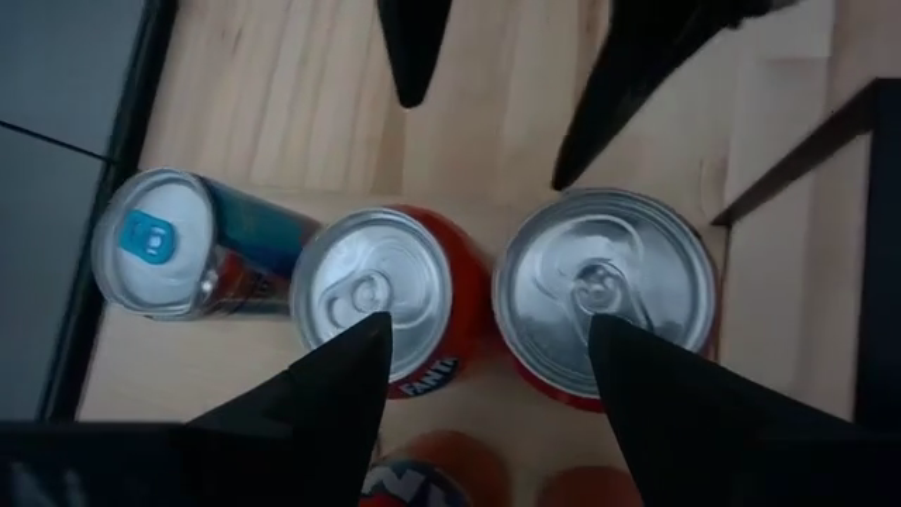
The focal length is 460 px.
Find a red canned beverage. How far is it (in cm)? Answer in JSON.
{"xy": [392, 262], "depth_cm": 14.8}
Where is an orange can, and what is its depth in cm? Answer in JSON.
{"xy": [401, 478], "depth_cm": 16.1}
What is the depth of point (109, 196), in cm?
40.0
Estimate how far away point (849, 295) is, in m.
0.242
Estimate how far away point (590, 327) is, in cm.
11.1
